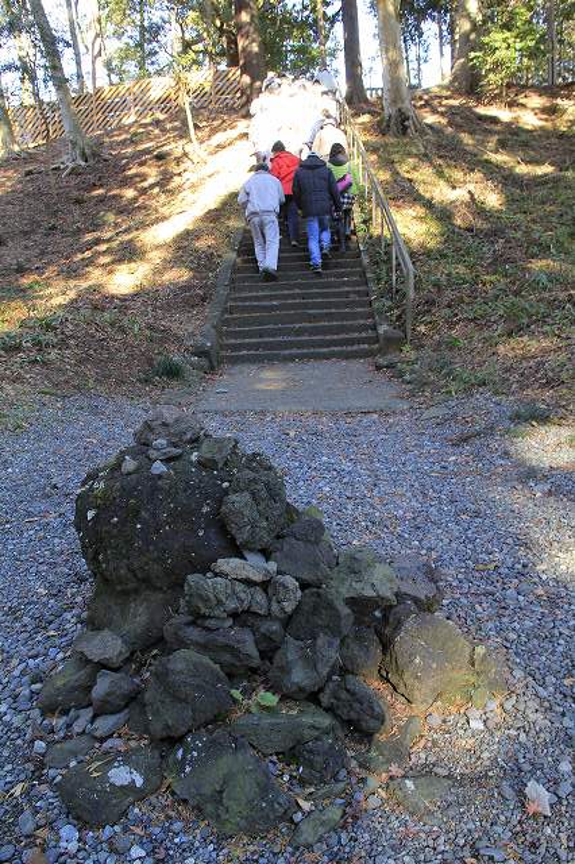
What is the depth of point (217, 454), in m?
3.134
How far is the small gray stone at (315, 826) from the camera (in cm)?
224.0
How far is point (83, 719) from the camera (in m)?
2.598
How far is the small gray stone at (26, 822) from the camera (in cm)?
223.6
